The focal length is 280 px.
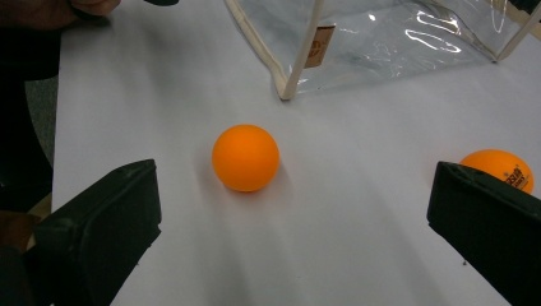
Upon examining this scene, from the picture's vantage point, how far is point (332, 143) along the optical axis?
0.668 ft

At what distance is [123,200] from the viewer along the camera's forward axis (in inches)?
2.65

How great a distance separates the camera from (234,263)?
0.492 feet

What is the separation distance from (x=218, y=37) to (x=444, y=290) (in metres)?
0.257

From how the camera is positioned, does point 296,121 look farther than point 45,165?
No

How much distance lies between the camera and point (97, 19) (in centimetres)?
24.9

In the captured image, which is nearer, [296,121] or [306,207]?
[306,207]

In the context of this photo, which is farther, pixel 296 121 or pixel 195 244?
pixel 296 121

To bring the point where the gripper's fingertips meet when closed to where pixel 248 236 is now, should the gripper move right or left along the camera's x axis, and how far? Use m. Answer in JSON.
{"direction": "left", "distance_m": 0.021}

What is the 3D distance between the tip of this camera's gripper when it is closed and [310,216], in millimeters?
67

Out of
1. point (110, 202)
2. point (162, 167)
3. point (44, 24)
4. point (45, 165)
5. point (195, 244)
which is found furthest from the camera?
point (45, 165)

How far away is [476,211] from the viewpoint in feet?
0.235

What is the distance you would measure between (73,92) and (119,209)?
0.183m

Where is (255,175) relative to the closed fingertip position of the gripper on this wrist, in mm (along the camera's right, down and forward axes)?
(-17, 4, 43)

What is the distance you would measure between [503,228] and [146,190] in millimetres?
92

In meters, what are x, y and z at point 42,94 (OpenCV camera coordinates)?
(-0.815, -0.210, 0.988)

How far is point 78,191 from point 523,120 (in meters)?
0.349

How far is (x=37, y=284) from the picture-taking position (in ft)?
0.174

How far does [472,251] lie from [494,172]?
12.0cm

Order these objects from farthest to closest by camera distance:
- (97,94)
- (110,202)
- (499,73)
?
(499,73), (97,94), (110,202)

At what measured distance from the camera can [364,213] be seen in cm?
17.5

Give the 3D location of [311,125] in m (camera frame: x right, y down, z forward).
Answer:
(0.032, -0.021, 0.211)

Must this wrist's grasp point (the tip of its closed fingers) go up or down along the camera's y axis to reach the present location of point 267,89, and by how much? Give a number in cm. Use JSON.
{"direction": "up", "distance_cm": 6.0}

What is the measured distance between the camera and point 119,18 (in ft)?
0.838

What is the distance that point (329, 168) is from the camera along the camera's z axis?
191mm

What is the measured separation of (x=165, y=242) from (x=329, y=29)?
166 millimetres

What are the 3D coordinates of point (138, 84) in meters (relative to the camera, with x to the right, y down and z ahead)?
(-0.101, -0.053, 0.213)
